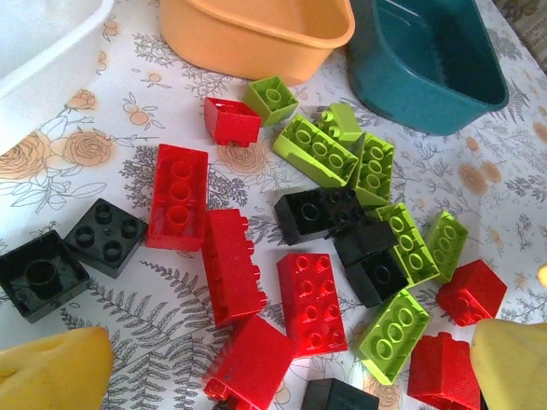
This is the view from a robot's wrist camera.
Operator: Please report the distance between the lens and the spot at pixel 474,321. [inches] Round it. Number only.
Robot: 11
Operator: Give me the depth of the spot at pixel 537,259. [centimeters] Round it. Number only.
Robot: 37
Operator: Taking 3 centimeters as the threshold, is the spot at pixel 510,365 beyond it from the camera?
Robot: Yes.
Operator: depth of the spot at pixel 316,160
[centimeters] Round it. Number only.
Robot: 28
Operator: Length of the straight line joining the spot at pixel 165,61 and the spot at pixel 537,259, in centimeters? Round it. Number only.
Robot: 41
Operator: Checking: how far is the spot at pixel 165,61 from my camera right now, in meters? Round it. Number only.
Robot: 0.30
